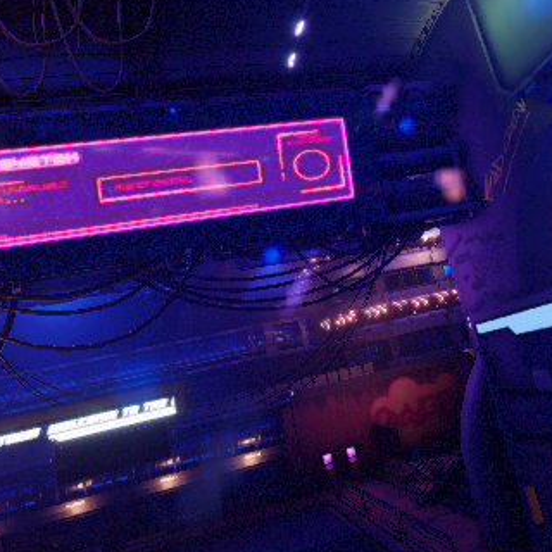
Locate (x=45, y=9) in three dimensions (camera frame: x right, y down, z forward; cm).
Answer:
(-485, -570, 1163)

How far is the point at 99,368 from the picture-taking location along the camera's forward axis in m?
37.3

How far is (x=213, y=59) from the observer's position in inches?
606

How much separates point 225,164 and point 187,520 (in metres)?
26.8

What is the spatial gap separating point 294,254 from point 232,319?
29.1 meters

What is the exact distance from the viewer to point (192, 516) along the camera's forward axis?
33.6 meters

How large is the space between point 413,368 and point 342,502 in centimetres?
1117

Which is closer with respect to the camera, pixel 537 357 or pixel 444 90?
pixel 537 357

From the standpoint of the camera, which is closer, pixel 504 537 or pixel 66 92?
pixel 66 92

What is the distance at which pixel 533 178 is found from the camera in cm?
1576

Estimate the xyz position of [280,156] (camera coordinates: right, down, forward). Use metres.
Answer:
(0.17, -3.76, 16.76)

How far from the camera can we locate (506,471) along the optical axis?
19452mm

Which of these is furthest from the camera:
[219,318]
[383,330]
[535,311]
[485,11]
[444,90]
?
[219,318]

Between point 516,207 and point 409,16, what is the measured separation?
22.3 ft

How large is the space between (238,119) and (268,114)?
35.9 inches

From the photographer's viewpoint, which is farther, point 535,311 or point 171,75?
point 171,75

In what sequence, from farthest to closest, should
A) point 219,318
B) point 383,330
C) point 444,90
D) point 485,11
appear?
point 219,318 > point 383,330 > point 444,90 > point 485,11

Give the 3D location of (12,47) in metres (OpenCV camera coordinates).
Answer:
(-6.41, -5.70, 13.76)

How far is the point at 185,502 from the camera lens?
37.5 m

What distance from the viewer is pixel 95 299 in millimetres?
40502

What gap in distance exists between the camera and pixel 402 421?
39.0 m

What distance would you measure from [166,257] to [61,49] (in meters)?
6.23

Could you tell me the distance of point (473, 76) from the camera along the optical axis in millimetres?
17210
